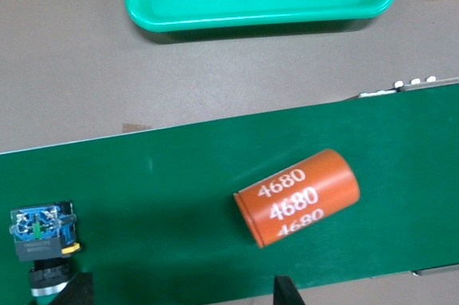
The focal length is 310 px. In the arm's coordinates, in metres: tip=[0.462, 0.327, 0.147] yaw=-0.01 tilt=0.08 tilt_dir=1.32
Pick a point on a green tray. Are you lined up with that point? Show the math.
Green tray: pixel (161, 5)
Going straight down, the gripper lands at: (190, 241)
Error right in the image: about -0.027 m
Error up in the image: about 0.218 m
Image right, in the arm's axes = (cos(yaw), sin(yaw)) = (cos(-0.01), sin(-0.01)) = (1.000, -0.010)
Image up, in the arm's axes = (-sin(yaw), cos(yaw)) = (0.010, 1.000)
Move = error right * image right + error up * image up = -0.027 * (1.000, -0.010) + 0.218 * (0.010, 1.000) = (-0.025, 0.218) m
Target = tip + move = (0.462, 0.327) + (-0.025, 0.218) = (0.437, 0.545) m
Length of the move = sqrt((-0.025)^2 + 0.218^2) = 0.219 m
Lined up (within 0.02 m)? 0.219 >= 0.02, so no
